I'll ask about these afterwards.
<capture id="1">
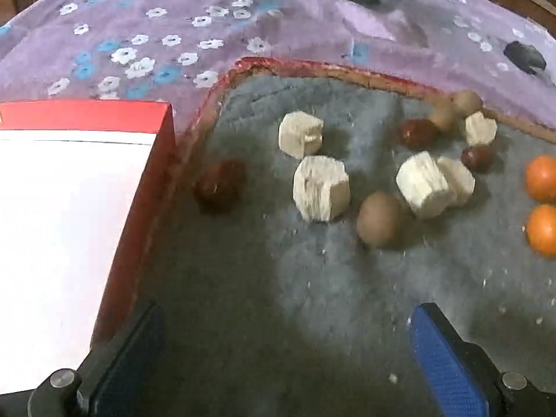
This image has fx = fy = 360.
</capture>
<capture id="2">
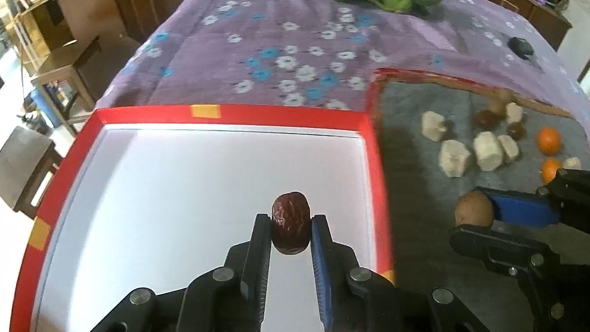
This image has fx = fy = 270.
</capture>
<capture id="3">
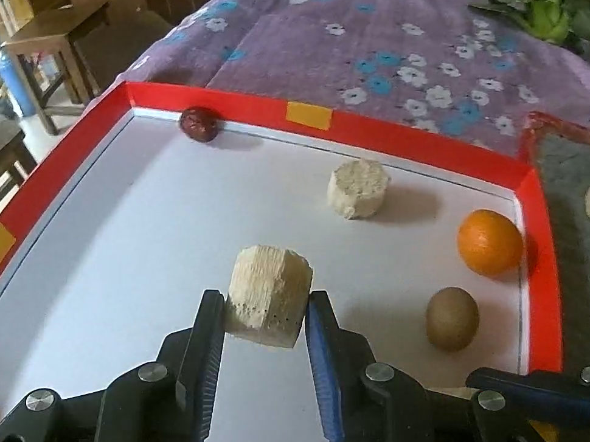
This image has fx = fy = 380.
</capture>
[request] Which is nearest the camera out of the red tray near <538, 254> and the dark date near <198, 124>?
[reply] red tray
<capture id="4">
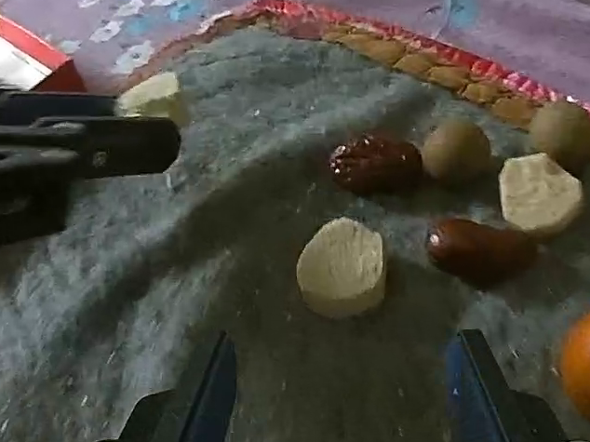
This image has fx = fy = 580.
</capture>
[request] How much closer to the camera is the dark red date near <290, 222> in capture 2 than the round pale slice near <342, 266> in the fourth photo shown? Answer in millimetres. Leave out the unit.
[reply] 51
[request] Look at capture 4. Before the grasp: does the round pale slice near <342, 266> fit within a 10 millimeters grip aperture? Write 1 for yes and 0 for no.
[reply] 0
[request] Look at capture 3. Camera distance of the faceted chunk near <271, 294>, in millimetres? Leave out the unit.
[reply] 109
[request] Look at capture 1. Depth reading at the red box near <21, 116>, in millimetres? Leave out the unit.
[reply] 165
